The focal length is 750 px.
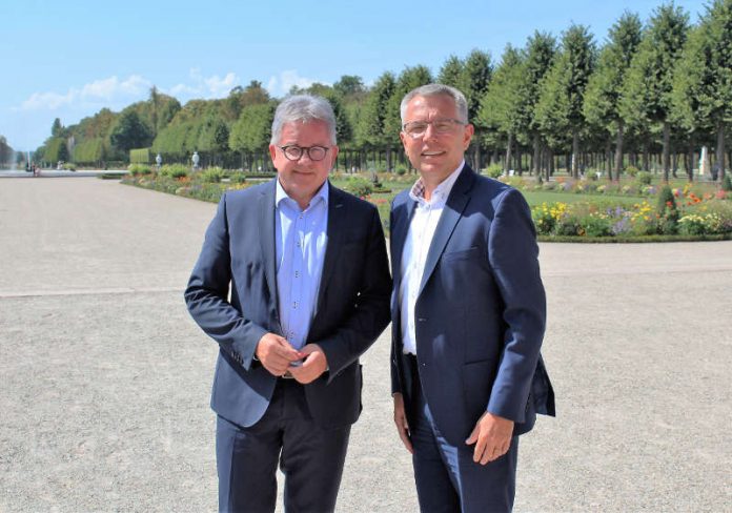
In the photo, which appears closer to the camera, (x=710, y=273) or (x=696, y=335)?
(x=696, y=335)

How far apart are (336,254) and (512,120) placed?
140 feet

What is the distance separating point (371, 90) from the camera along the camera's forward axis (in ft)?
190

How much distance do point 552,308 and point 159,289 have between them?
15.3ft

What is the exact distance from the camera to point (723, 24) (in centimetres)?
3020

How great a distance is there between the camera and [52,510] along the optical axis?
3.38 metres

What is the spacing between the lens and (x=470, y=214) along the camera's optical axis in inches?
86.8

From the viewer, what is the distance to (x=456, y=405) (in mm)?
2242

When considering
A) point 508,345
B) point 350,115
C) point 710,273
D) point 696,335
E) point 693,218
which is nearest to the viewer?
point 508,345

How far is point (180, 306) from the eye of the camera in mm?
8141

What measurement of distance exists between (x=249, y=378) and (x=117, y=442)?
218cm

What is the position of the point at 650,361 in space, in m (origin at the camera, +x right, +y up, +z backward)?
(2.28, -0.84, -6.00)

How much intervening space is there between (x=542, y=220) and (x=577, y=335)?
870cm

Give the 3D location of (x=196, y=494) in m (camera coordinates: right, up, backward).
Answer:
(-0.81, -1.14, -3.57)

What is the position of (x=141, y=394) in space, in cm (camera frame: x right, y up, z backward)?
(-153, -94, -509)

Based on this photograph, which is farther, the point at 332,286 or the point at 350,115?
the point at 350,115

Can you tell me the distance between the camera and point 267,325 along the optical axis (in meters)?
2.39

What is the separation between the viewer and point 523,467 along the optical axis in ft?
12.9

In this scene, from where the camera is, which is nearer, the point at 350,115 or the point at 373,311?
the point at 373,311

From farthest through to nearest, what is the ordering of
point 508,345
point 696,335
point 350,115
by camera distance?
point 350,115 > point 696,335 > point 508,345

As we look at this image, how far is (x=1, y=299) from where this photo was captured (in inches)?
336

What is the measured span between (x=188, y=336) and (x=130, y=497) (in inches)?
130

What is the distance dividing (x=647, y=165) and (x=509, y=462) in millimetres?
56626
